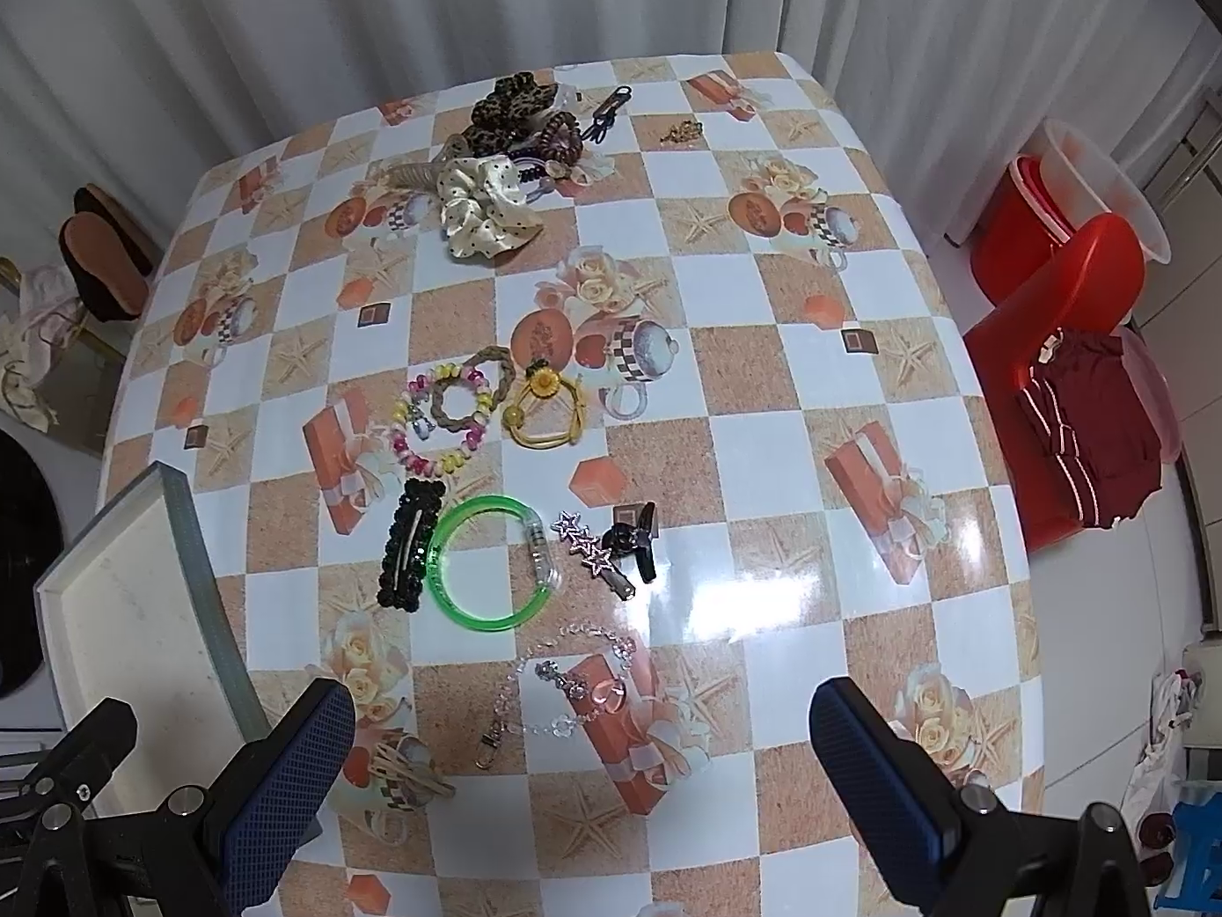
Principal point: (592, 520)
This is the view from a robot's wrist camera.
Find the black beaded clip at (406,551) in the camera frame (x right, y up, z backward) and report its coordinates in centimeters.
[-10.4, -1.3, -31.3]
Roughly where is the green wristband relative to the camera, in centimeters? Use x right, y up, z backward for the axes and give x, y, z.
[-5.4, 1.6, -32.0]
